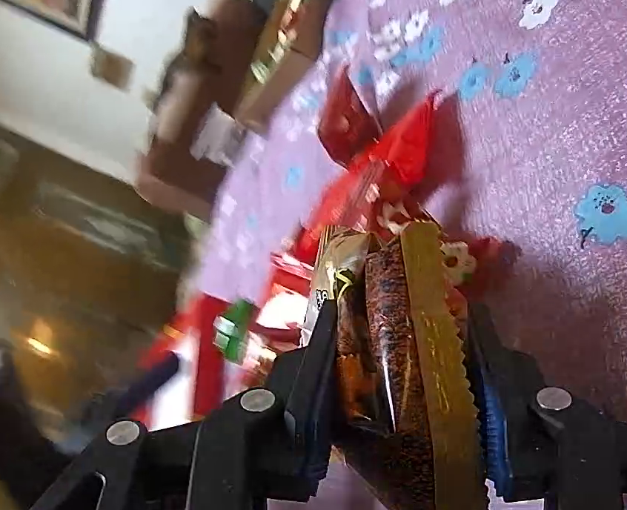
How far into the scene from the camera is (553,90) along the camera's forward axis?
14.9 centimetres

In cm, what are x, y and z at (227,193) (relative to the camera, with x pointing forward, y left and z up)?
(61.8, 11.9, 8.1)

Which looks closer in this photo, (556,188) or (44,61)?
(556,188)

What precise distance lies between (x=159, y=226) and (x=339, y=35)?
3.316 meters

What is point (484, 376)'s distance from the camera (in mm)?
87

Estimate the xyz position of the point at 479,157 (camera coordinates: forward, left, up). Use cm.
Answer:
(17.9, -6.9, 4.0)

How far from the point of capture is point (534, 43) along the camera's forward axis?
166 millimetres

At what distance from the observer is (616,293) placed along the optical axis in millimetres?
105

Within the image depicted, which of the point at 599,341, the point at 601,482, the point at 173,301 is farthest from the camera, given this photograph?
the point at 173,301

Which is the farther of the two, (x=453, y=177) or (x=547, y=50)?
(x=453, y=177)

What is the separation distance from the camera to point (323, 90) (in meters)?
0.410

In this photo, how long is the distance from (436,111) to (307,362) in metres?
0.171

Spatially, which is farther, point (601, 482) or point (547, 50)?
point (547, 50)

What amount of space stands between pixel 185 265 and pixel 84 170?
1122mm

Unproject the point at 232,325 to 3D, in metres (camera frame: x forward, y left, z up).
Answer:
(0.320, 0.058, -0.050)

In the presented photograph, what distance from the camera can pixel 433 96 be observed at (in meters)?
0.216

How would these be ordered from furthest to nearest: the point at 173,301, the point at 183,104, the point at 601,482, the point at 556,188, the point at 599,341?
1. the point at 173,301
2. the point at 183,104
3. the point at 556,188
4. the point at 599,341
5. the point at 601,482

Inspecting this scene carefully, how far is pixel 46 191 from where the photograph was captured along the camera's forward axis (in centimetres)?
308.8

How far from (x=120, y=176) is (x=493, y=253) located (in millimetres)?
3704

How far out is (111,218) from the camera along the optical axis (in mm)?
3314

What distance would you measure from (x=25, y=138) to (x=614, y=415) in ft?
13.003

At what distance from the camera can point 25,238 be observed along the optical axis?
2.919 m

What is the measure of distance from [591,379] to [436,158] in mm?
133
